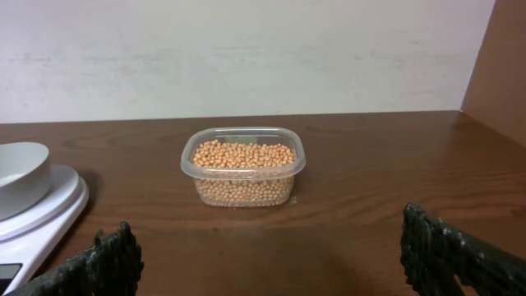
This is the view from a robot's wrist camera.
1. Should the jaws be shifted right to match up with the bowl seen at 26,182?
no
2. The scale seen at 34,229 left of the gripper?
yes
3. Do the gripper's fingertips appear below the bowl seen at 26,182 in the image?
yes
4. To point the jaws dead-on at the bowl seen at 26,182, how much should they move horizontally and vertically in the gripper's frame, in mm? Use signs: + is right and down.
(-260, 86)
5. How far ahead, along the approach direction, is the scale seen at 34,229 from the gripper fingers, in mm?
159
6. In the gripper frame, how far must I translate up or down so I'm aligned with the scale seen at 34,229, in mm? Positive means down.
139
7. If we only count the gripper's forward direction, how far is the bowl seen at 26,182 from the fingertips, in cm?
17.6
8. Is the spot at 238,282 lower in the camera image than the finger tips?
yes
